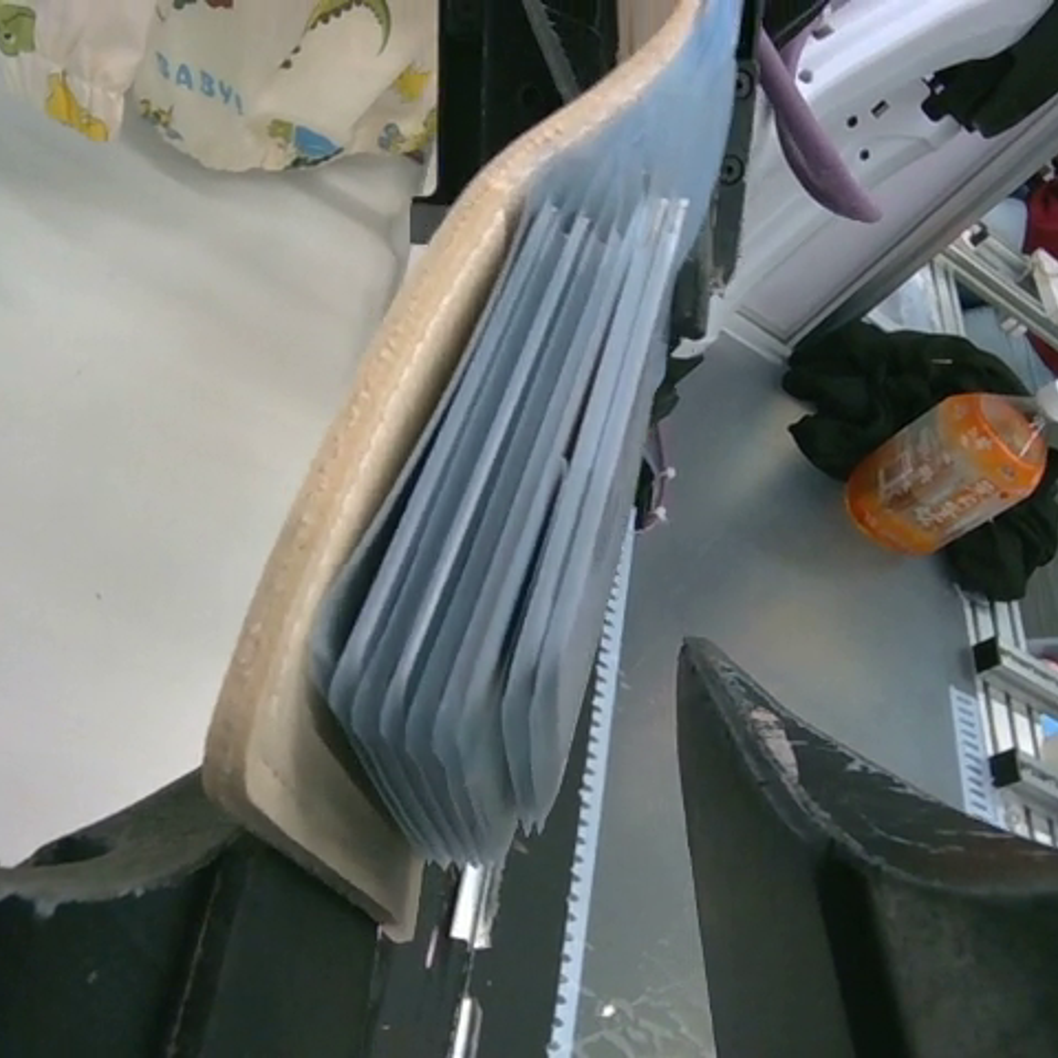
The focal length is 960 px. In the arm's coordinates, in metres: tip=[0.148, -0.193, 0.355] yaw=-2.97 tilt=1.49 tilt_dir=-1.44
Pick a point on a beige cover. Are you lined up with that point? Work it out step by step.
Beige cover: at (276, 776)
Spot straight below the gripper: (138, 982)
Gap right in the picture ~ -0.047 m, after correcting for the viewing angle (in raw pixels, the point is right of the landing spot)
Gap up in the picture ~ -0.042 m, after correcting for the viewing angle (in raw pixels, the point is above the landing spot)
Picture right, in the arm's axes = (cos(yaw), sin(yaw)) = (cos(-2.97), sin(-2.97)) = (-0.985, -0.171)
Picture up, in the arm's axes = (-sin(yaw), cos(yaw)) = (0.171, -0.985)
Move = gap right * picture right + gap up * picture up = -0.047 * (-0.985, -0.171) + (-0.042) * (0.171, -0.985) = (0.039, 0.049) m
New position = tip + move = (0.148, -0.193) + (0.039, 0.049) = (0.187, -0.144) m
Distance to move = sqrt(0.039**2 + 0.049**2) = 0.063 m
Lined up (within 0.02 m)? 0.063 >= 0.02, so no
